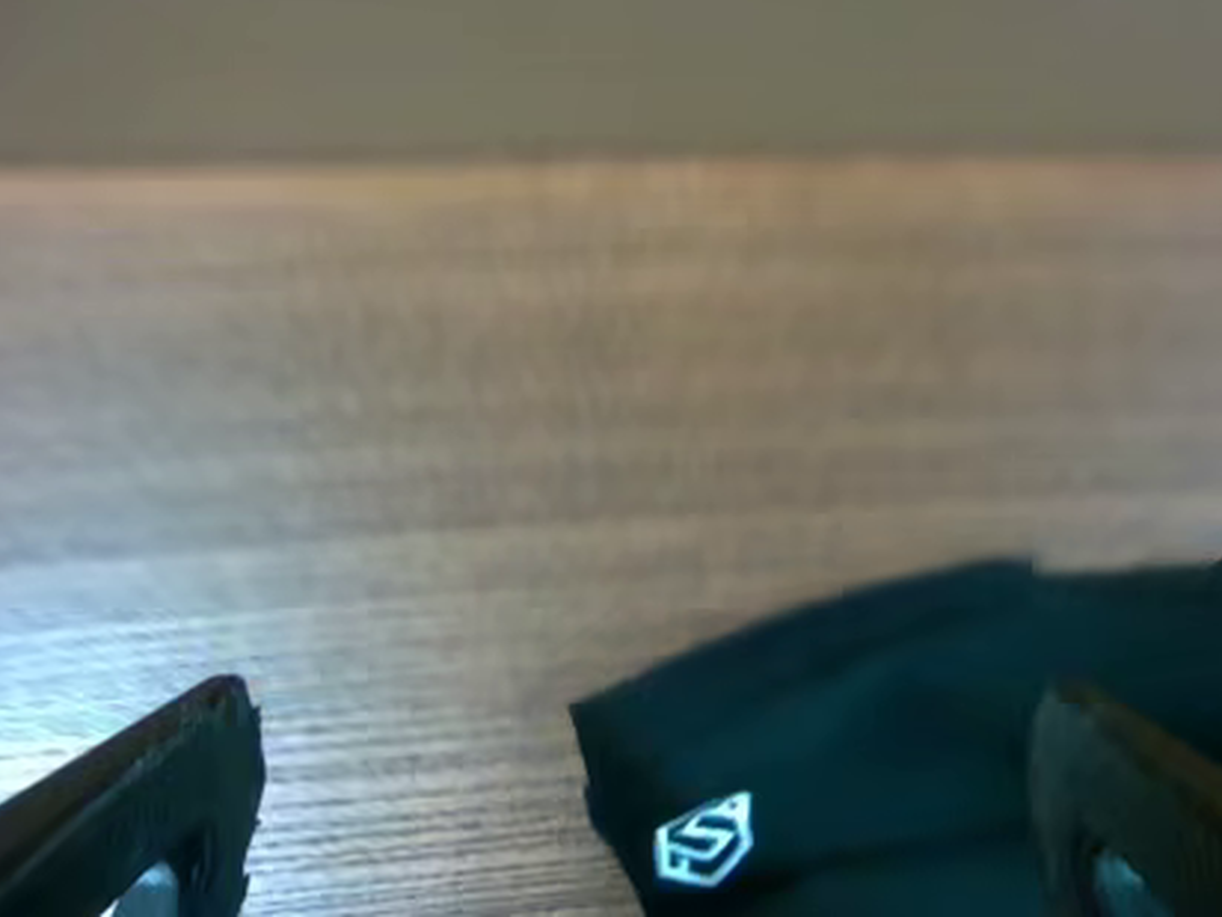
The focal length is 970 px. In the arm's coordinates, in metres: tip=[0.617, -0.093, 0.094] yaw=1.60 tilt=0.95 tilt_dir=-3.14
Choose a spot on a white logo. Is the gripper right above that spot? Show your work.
White logo: at (704, 844)
Spot straight below the gripper: (632, 805)
Offset right in the image ≈ 0.013 m
Offset up in the image ≈ -0.006 m
Image right, in the arm's axes = (cos(yaw), sin(yaw)) = (cos(1.60), sin(1.60)) = (-0.029, 1.000)
Image up, in the arm's axes = (-sin(yaw), cos(yaw)) = (-1.000, -0.029)
Move = offset right * image right + offset up * image up = 0.013 * (-0.029, 1.000) + (-0.006) * (-1.000, -0.029) = (0.006, 0.013) m
Goal = tip + move = (0.617, -0.093) + (0.006, 0.013) = (0.623, -0.080) m
Length of the move = sqrt(0.006^2 + 0.013^2) = 0.014 m
Lined up (within 0.02 m)? 0.014 < 0.02, so yes
